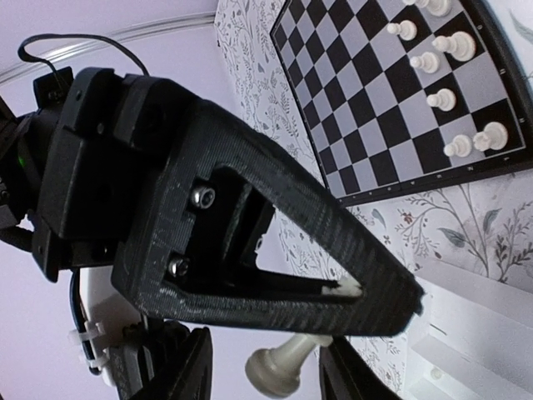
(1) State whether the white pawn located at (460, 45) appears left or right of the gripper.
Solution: It's right for the white pawn located at (460, 45).
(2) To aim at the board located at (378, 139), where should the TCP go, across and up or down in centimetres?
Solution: Move the gripper 10.7 cm right and 2.8 cm up.
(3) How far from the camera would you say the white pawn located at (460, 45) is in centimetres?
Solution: Its depth is about 13.4 cm.
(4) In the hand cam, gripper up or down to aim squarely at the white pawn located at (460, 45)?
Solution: Up, as the camera sees it.
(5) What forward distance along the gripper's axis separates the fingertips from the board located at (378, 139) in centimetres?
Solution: 18.8 cm along the approach axis.
